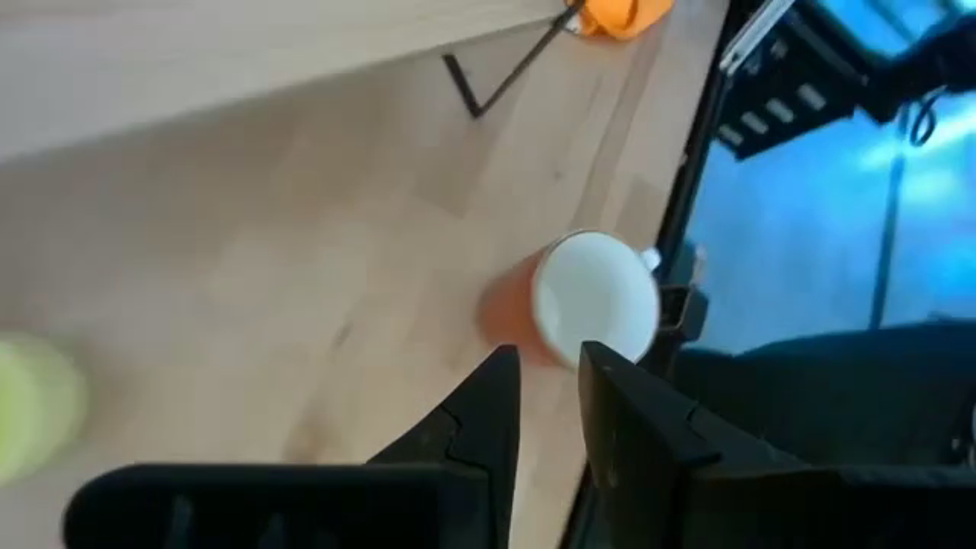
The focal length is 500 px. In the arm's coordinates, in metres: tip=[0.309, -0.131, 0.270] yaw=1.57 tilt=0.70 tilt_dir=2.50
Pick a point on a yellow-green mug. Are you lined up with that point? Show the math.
Yellow-green mug: at (32, 400)
Where the gripper would land if it went straight down: (334, 374)
Offset right in the picture ≈ -0.140 m
Offset up in the picture ≈ -0.013 m
Picture right, in the arm's axes = (cos(yaw), sin(yaw)) = (cos(1.57), sin(1.57)) = (0.001, 1.000)
Picture up, in the arm's axes = (-sin(yaw), cos(yaw)) = (-1.000, 0.001)
Move = offset right × picture right + offset up × picture up = -0.140 × (0.001, 1.000) + (-0.013) × (-1.000, 0.001) = (0.013, -0.140) m
Goal = tip + move = (0.309, -0.131) + (0.013, -0.140) = (0.322, -0.271) m
Length of the move = √(0.013² + (-0.140)²) = 0.141 m
Lined up (within 0.02 m)? 0.141 ≥ 0.02, so no
